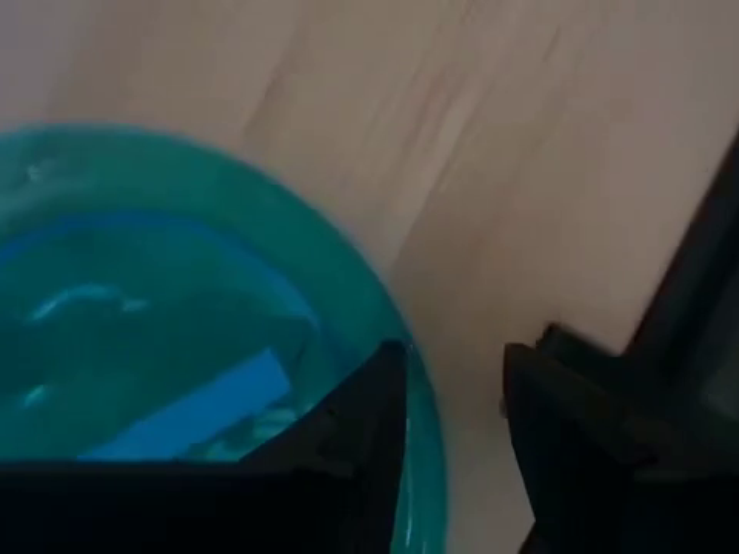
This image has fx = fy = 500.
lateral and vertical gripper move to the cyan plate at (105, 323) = 3.3in to the left, 0.2in up
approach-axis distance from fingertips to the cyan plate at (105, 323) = 0.4in
